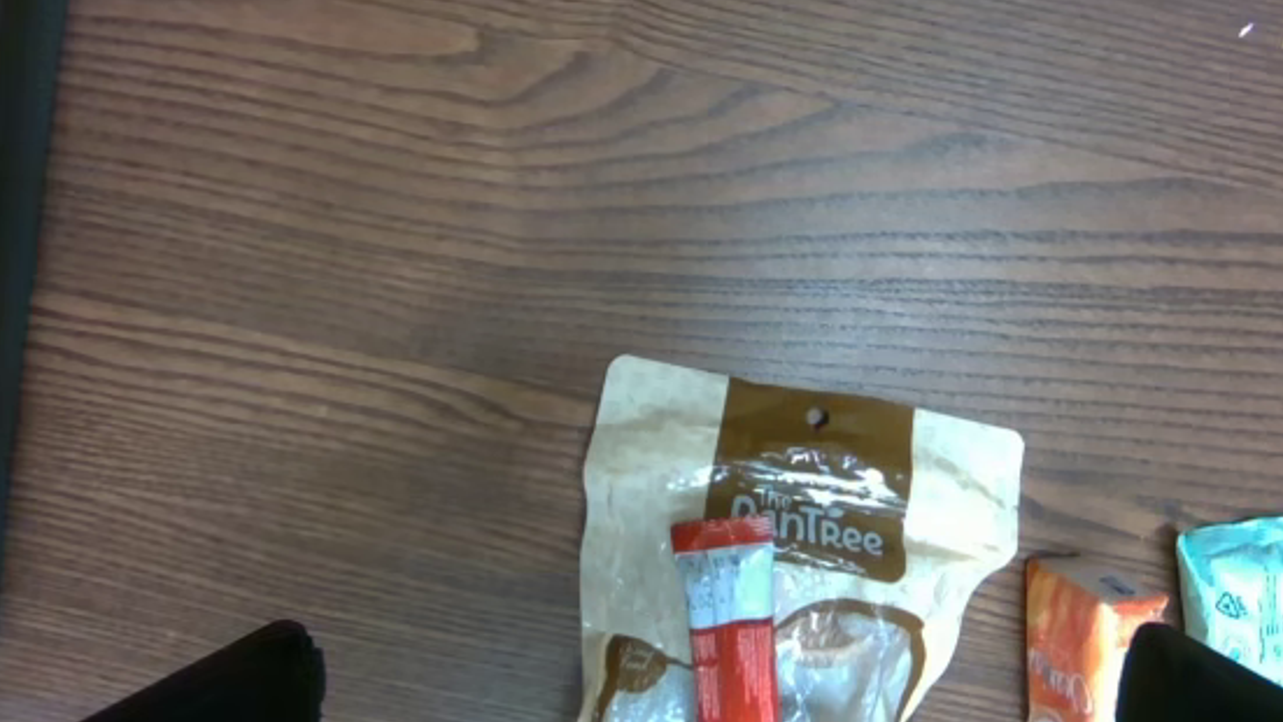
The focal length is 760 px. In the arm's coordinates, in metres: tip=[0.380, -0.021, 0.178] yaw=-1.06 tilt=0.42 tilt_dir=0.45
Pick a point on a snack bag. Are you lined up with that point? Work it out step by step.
Snack bag: at (881, 480)
Where the gripper would land: (696, 479)
Gap right in the image ~ 0.065 m
Gap up in the image ~ -0.001 m
Image right, in the arm's axes = (cos(yaw), sin(yaw)) = (cos(-1.06), sin(-1.06)) = (0.489, -0.872)
Image up, in the arm's axes = (-sin(yaw), cos(yaw)) = (0.872, 0.489)
Move = gap right * image right + gap up * image up = 0.065 * (0.489, -0.872) + (-0.001) * (0.872, 0.489) = (0.031, -0.057) m
New position = tip + move = (0.380, -0.021) + (0.031, -0.057) = (0.411, -0.078) m
Distance to move = sqrt(0.031**2 + (-0.057)**2) = 0.065 m
Lined up (within 0.02 m)? 0.065 >= 0.02, so no
